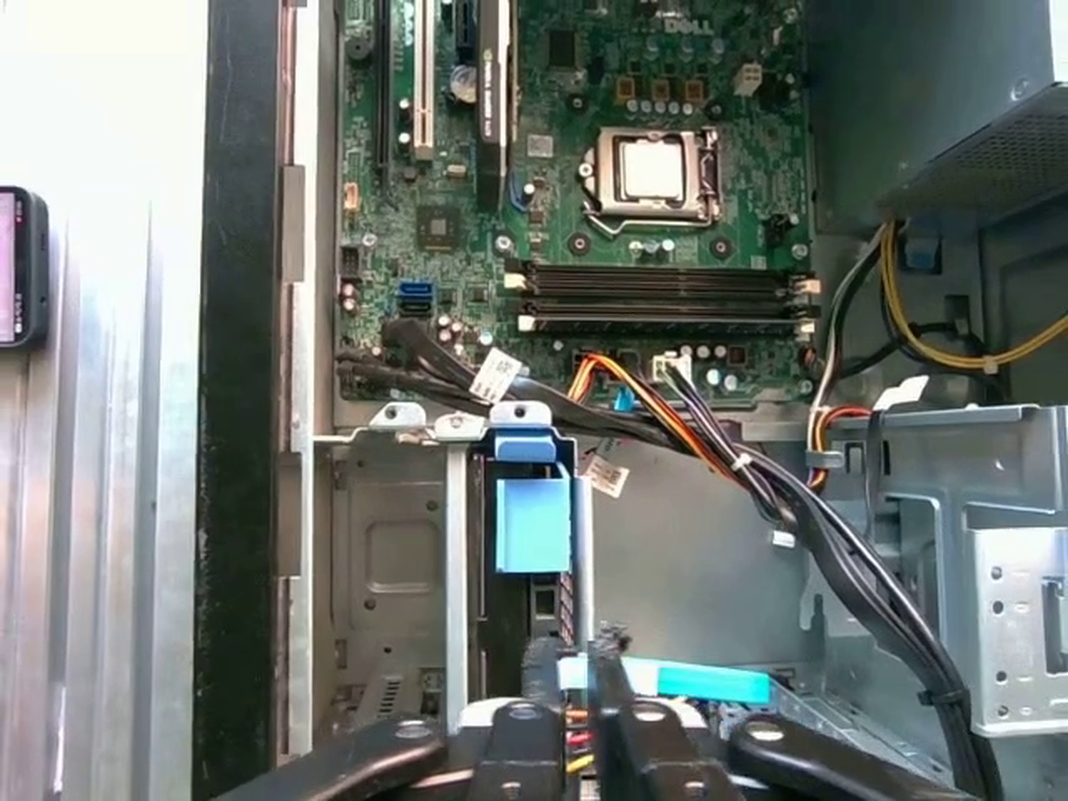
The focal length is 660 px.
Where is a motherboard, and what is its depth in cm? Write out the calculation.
Location: (576, 174)
Edge pixels: (341, 203), (808, 203)
Apparent size = 808 - 341 = 467 px
Actual size ≈ 24.4 cm
Distance from the camera = focal length * actual size / apparent size = 660 * 24.4 / 467 = 34.5 cm
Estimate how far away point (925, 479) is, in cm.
26.3
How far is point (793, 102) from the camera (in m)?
0.354
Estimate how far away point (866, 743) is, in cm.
27.6
